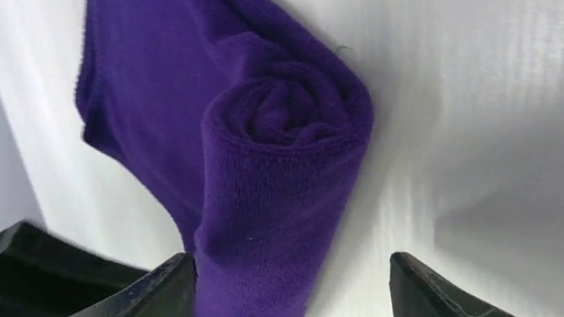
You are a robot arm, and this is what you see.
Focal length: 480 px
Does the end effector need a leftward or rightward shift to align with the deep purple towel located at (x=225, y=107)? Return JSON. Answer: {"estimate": "left"}
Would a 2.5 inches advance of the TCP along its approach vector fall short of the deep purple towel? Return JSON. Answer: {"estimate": false}
